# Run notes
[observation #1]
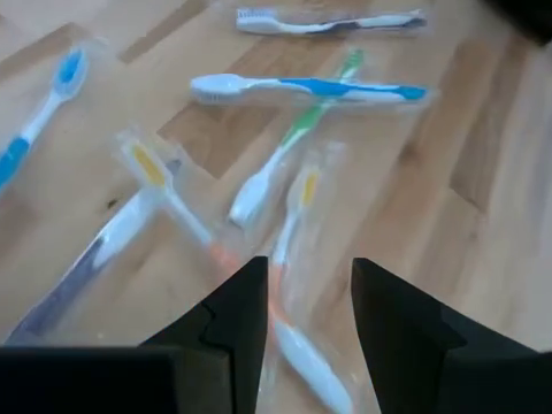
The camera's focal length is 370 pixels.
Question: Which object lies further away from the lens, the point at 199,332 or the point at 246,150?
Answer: point at 246,150

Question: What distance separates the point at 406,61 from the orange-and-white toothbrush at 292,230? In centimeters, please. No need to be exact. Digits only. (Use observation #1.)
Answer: 20

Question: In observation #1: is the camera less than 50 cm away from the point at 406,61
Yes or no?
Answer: Yes.

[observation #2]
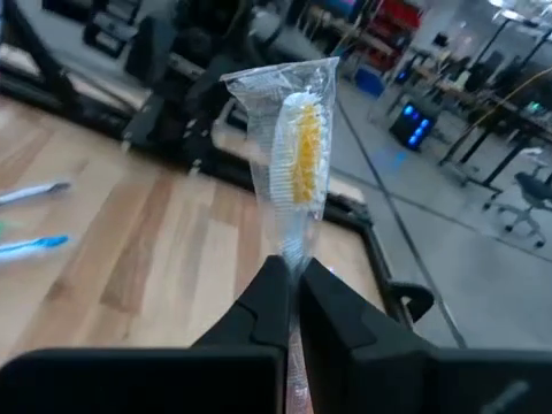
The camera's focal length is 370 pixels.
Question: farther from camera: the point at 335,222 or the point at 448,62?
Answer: point at 448,62

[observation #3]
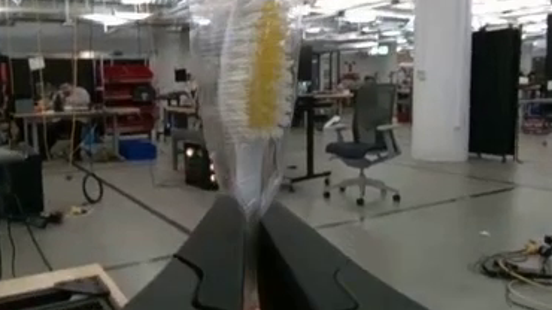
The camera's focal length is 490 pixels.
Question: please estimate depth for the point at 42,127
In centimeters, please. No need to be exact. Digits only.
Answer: 518

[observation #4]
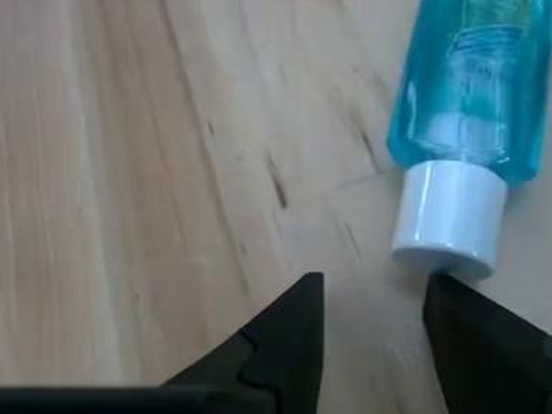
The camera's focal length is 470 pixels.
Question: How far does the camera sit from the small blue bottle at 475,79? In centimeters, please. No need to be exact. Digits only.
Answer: 10

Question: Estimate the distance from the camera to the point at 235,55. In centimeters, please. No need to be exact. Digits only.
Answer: 15

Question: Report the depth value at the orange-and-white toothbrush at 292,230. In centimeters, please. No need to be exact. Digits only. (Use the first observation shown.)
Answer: 22

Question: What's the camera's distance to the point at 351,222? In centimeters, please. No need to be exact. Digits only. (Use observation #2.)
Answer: 66

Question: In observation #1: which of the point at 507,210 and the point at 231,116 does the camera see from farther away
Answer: point at 507,210

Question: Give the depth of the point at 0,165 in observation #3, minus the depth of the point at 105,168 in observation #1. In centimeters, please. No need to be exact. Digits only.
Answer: 75

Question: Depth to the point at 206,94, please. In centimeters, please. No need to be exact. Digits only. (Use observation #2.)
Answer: 33

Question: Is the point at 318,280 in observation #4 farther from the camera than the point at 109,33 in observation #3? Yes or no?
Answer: No.

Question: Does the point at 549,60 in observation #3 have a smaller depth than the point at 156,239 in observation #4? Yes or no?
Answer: No.

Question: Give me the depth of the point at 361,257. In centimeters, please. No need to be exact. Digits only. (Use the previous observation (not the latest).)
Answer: 324

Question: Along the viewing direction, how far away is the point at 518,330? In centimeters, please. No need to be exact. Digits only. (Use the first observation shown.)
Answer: 25

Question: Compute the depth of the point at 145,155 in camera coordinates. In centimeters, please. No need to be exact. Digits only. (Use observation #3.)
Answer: 587

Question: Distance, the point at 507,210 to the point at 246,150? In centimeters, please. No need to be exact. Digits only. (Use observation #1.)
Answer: 21

